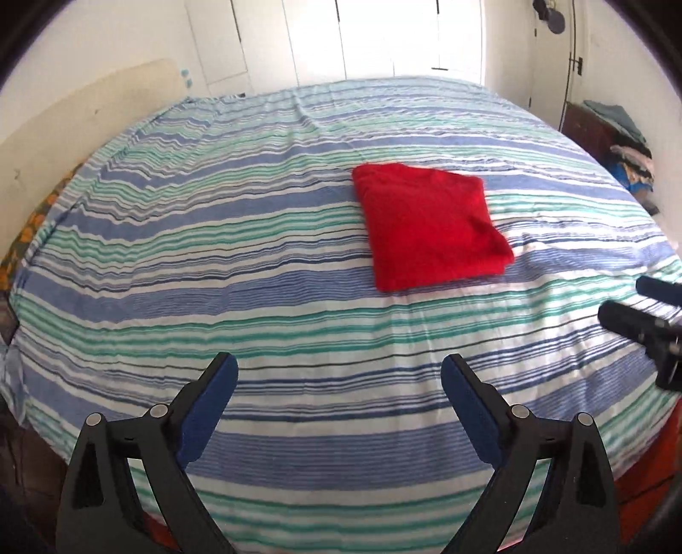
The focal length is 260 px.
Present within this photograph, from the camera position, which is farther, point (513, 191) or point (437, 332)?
point (513, 191)

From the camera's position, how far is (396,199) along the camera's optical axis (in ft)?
1.126

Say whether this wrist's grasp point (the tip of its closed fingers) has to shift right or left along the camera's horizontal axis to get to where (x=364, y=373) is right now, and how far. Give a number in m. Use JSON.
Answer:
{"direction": "right", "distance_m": 0.026}

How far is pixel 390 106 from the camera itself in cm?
74.1

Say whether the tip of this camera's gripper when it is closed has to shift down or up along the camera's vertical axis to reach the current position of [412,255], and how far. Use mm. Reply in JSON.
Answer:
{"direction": "up", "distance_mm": 65}

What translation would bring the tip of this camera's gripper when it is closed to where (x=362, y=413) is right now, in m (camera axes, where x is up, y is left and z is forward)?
(-0.081, -0.022, 0.080)

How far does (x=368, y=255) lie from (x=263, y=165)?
371 mm

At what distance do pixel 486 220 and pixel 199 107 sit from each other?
138.5 centimetres

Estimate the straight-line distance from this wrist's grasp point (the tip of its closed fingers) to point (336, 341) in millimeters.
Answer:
135

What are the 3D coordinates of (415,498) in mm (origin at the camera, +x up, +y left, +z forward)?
(-175, -63, 151)

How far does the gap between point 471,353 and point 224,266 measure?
337mm

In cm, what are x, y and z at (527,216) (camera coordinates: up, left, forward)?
(10.8, -31.3, 34.3)

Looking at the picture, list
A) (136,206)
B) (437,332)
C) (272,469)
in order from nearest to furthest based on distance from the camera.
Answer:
(272,469), (437,332), (136,206)

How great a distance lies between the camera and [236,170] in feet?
1.783

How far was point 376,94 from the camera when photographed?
86.7 centimetres

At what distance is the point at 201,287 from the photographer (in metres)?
0.339

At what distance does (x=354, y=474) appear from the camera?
0.572 ft

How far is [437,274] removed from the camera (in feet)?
0.934

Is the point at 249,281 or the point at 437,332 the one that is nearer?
the point at 437,332

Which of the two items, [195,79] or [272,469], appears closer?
[272,469]

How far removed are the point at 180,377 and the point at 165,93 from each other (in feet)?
4.730

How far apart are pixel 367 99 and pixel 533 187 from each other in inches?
28.69

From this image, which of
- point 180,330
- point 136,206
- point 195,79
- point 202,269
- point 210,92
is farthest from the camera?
point 210,92

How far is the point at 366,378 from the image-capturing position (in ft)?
0.760

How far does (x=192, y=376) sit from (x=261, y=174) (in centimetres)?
43.0

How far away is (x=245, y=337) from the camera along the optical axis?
0.921 ft

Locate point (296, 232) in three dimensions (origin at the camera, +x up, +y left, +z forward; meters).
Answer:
(0.073, 0.061, 0.386)
